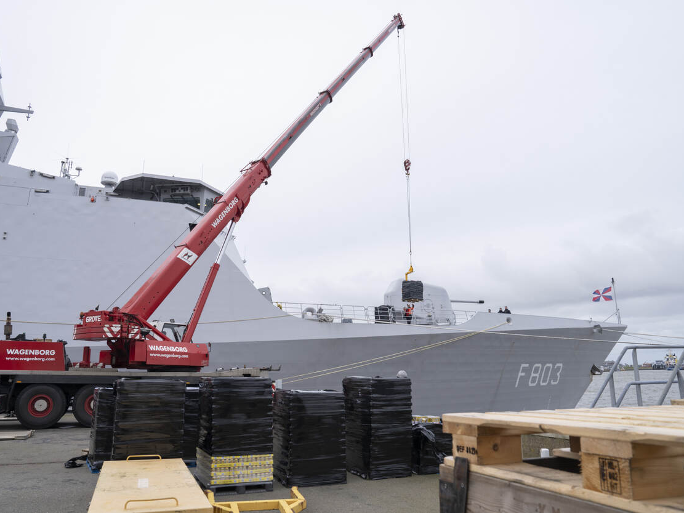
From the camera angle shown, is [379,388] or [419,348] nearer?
[379,388]

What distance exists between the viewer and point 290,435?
507 centimetres

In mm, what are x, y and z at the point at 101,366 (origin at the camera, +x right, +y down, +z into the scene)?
(-5796, 2655, 11091)

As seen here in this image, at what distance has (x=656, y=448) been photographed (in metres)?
1.65

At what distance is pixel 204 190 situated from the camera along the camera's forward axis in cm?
1751

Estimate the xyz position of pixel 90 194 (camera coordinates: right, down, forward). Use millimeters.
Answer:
(-8376, -2043, 15317)

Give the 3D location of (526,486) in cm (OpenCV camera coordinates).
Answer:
(75, 93, 191)

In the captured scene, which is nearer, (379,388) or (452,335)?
(379,388)

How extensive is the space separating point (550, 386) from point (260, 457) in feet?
45.0

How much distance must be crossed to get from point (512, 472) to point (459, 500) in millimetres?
310

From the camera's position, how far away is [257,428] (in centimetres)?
496

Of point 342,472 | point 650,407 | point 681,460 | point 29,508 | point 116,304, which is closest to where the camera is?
point 681,460

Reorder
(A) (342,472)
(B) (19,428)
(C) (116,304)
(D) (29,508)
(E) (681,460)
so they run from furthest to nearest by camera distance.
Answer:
1. (C) (116,304)
2. (B) (19,428)
3. (A) (342,472)
4. (D) (29,508)
5. (E) (681,460)

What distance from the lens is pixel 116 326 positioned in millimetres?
9427

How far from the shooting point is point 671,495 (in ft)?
5.45

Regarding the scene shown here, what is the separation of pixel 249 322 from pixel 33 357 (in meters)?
5.45

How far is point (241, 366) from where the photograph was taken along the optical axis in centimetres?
1347

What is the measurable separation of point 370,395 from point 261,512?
1777 millimetres

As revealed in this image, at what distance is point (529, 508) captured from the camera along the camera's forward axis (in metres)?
1.88

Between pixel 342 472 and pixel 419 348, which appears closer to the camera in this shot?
pixel 342 472

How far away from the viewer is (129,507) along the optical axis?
8.89 ft

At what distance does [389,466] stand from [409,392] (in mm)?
873

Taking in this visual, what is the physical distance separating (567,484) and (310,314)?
12.6 meters
